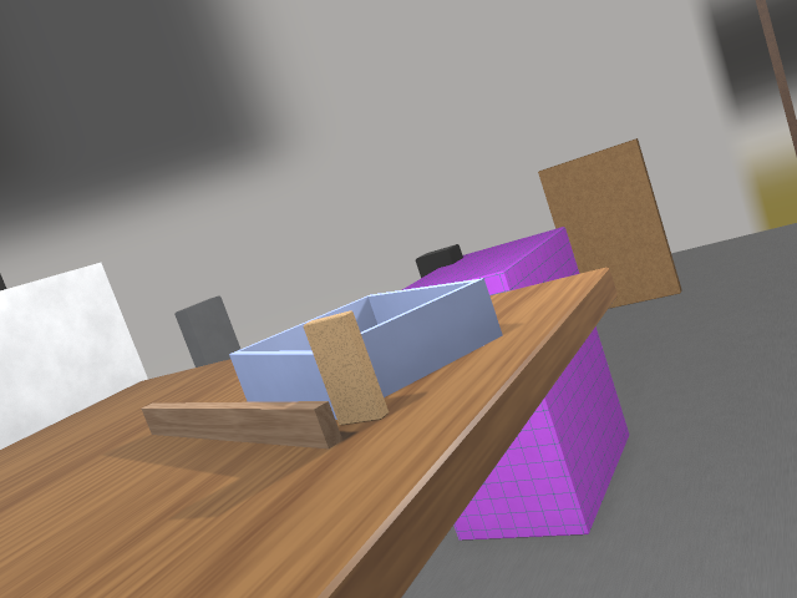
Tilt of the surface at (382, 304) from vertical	0 deg
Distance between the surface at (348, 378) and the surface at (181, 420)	188 millimeters
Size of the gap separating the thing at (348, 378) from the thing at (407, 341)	6 millimeters
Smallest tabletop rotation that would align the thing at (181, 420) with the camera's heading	40 deg
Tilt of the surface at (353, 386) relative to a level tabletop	90 deg
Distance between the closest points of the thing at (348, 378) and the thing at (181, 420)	17 millimeters
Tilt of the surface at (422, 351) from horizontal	90 deg
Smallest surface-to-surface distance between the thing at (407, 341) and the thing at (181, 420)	25 millimeters
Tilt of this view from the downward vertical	83 deg
